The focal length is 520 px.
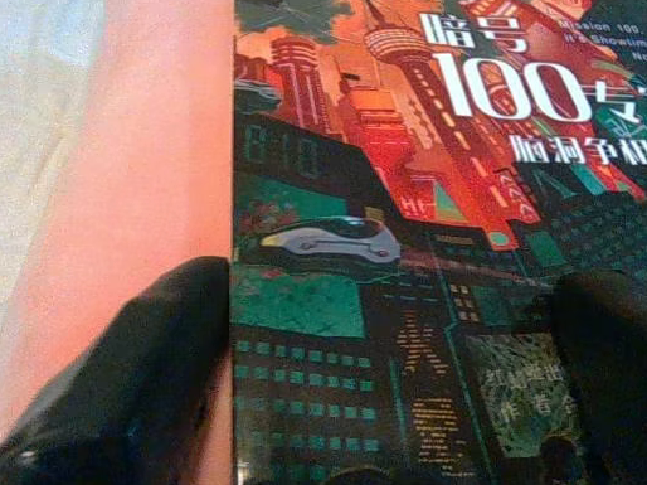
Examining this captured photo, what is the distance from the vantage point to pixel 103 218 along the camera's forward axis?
0.423 feet

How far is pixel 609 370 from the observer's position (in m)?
0.078

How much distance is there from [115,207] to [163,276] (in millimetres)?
45

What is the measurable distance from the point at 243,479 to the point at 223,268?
0.038 meters

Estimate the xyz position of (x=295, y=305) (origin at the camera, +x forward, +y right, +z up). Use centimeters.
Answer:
(9.4, -0.5, -1.1)

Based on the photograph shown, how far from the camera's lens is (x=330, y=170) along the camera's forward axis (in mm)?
112

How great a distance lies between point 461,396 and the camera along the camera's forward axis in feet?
0.287

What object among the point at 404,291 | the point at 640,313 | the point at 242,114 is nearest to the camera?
the point at 640,313

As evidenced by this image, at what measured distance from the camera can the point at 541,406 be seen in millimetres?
89

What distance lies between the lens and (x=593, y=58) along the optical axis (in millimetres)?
144

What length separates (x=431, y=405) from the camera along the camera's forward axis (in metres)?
0.086

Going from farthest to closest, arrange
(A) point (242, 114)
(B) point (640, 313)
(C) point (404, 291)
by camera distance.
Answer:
(A) point (242, 114) → (C) point (404, 291) → (B) point (640, 313)

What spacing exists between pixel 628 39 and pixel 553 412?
12.3cm

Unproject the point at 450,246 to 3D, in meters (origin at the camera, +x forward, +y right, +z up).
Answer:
(0.105, 0.026, -0.001)

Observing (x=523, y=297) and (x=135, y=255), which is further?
(x=135, y=255)

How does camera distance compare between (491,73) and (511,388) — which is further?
(491,73)

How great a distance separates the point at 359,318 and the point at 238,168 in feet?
0.137

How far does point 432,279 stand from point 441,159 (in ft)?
0.106

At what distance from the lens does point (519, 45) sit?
0.143m

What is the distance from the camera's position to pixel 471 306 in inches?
3.84

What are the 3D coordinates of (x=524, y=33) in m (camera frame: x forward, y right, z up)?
(0.146, 0.059, 0.061)

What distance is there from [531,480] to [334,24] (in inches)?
4.66

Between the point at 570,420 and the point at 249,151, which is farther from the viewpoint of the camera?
the point at 249,151
